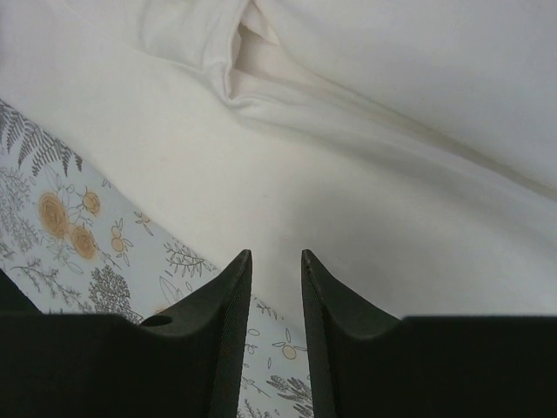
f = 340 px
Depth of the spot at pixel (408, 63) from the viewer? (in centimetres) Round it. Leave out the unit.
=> 14
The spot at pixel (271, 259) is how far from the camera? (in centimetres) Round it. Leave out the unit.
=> 19
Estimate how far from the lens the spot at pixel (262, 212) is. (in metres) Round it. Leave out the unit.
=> 0.18
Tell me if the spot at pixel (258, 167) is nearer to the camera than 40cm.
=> Yep.
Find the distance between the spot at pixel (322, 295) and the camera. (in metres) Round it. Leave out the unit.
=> 0.09
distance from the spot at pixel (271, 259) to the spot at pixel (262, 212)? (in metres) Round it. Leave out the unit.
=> 0.03
